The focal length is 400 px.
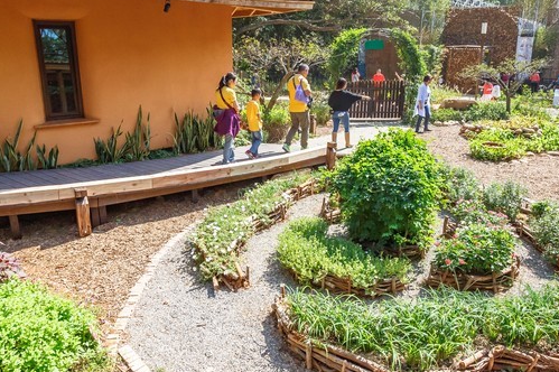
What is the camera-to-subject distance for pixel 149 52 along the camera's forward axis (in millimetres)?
7785

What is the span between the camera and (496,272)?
4418 millimetres

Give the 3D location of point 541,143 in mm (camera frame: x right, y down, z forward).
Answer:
(6388, -1051, 9757)

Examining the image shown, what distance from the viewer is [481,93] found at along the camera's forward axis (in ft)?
63.5

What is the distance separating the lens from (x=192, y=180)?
21.7ft

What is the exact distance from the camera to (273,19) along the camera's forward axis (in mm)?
20551

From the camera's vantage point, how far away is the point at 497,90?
1683 centimetres

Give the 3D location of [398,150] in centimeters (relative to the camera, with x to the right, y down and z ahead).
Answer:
(145, -44, 487)

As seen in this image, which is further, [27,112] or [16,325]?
[27,112]

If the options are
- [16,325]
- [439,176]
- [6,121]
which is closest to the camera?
[16,325]

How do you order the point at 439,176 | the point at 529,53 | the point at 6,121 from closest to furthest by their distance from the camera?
the point at 439,176
the point at 6,121
the point at 529,53

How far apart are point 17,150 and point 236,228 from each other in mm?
4245

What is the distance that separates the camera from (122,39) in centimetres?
739

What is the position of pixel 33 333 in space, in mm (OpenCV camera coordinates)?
(-1847, 1092, 3094)

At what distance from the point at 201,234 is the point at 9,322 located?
2.37 metres

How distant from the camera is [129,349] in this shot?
11.8 feet

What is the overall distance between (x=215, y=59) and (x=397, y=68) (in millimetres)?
18078

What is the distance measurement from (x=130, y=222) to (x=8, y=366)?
3343 mm

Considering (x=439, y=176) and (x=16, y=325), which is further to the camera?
(x=439, y=176)

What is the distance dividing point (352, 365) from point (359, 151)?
271 centimetres

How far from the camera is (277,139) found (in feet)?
32.7

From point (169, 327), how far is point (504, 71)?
1420cm

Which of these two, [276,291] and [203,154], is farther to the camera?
[203,154]
